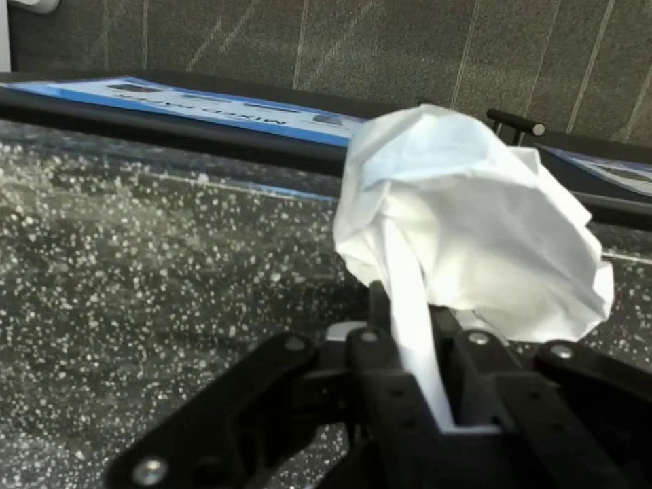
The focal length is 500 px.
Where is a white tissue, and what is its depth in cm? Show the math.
Pixel: (461, 223)
Opposite edges: (393, 112), (526, 340)
Apparent span = √((526 - 393)² + (340 - 112)²) = 264 px
Actual span ≈ 8.5 cm
Distance = focal length · actual span / apparent span = 500 · 8.5 / 264 = 16.1 cm
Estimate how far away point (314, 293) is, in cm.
18.5
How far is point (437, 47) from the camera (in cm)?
94.0
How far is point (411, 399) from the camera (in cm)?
9.5
